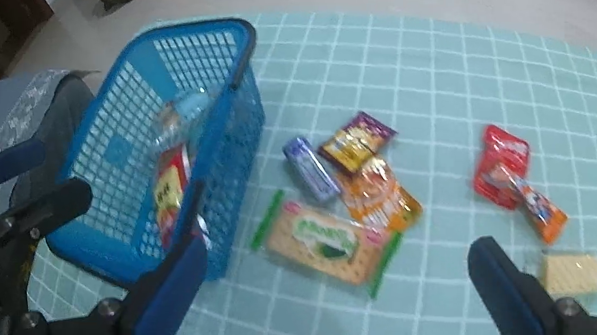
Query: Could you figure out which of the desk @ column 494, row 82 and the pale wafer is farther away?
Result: I'd go with the desk.
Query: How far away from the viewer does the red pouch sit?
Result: Roughly 29.7 cm.
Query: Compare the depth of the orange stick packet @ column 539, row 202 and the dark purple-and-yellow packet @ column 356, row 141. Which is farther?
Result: The dark purple-and-yellow packet is the farther one.
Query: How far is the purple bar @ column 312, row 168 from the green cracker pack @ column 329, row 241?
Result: That's roughly 7.6 cm.
